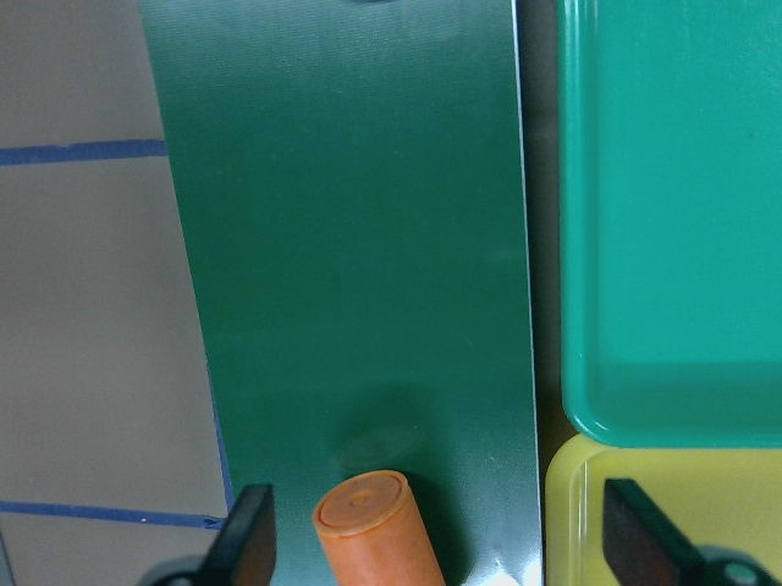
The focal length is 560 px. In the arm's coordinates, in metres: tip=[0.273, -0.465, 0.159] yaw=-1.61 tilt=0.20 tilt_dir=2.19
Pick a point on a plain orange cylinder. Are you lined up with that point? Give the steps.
Plain orange cylinder: pixel (370, 530)
Spot straight below the gripper: (454, 380)
Offset right in the image ≈ -0.033 m
Offset up in the image ≈ -0.054 m
Image right, in the arm's axes = (cos(yaw), sin(yaw)) = (cos(-1.61), sin(-1.61)) = (-0.039, -0.999)
Image up, in the arm's axes = (-sin(yaw), cos(yaw)) = (0.999, -0.039)
Move = offset right × image right + offset up × image up = -0.033 × (-0.039, -0.999) + (-0.054) × (0.999, -0.039) = (-0.053, 0.035) m
Target = tip + move = (0.273, -0.465) + (-0.053, 0.035) = (0.220, -0.430) m
Distance to move = √((-0.053)² + 0.035²) = 0.064 m
Lined up (within 0.02 m)? 0.064 ≥ 0.02, so no
